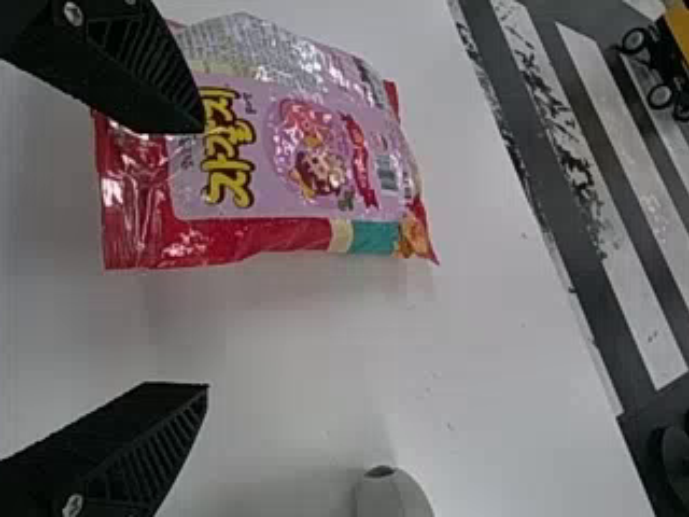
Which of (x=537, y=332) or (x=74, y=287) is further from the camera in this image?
(x=537, y=332)

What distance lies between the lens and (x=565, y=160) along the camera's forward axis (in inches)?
89.25

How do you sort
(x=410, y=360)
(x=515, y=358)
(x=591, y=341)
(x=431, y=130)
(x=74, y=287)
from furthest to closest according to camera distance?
(x=591, y=341), (x=431, y=130), (x=515, y=358), (x=410, y=360), (x=74, y=287)

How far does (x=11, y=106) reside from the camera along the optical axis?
25.7cm

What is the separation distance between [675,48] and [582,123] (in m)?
1.627

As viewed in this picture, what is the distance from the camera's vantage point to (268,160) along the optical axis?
253mm

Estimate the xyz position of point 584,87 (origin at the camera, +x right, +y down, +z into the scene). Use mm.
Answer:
(1498, -1071, 2794)

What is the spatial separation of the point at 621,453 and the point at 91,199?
0.480 meters

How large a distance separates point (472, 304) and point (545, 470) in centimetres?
14.4

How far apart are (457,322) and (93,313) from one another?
0.254 meters

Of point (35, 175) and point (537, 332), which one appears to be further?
point (537, 332)

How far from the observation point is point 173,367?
250mm

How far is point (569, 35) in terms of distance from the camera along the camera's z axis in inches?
117.79

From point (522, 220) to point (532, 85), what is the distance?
226.2cm

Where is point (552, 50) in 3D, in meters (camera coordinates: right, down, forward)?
(1.262, -1.265, 2.733)

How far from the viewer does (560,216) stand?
204.7 cm

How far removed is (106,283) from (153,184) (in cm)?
6.2

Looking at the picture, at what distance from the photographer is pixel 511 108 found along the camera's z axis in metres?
2.173

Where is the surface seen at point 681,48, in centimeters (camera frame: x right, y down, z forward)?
(247.7, -154.9, 322.7)

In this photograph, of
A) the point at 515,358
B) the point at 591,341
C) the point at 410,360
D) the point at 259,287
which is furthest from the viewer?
the point at 591,341

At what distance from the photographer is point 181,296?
0.266m

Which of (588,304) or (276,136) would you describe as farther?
(588,304)

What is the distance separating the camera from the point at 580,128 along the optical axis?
2531 millimetres
